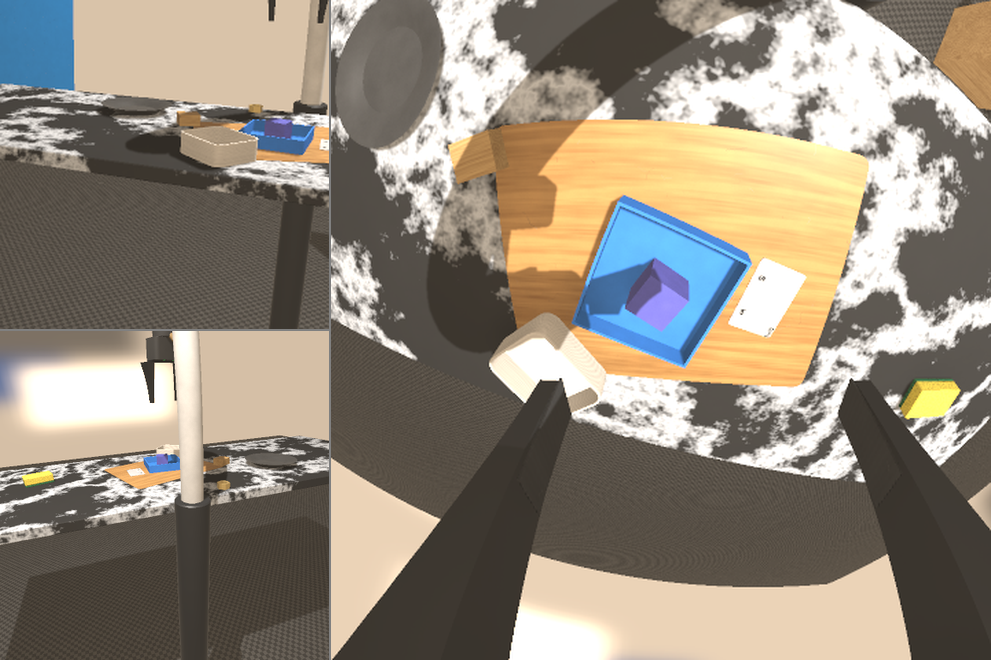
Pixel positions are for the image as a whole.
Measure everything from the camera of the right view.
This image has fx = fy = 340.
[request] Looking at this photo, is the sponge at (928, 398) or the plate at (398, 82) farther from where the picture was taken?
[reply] sponge
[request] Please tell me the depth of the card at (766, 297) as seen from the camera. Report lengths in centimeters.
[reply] 35.2
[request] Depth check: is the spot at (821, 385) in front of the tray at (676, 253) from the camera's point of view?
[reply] No.
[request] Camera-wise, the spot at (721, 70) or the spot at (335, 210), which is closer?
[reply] spot at (721, 70)
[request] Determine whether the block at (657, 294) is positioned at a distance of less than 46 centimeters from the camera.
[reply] Yes.
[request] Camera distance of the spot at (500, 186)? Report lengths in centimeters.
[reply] 30.0
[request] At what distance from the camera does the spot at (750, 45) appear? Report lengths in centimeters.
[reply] 21.6
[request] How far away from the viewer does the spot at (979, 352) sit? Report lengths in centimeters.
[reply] 37.3
